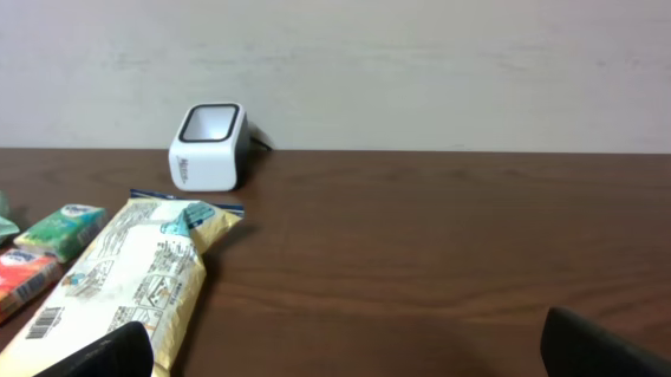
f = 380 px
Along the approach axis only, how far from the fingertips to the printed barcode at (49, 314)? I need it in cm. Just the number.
15

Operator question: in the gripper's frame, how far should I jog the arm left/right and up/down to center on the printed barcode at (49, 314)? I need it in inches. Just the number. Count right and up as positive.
[-9, -5]

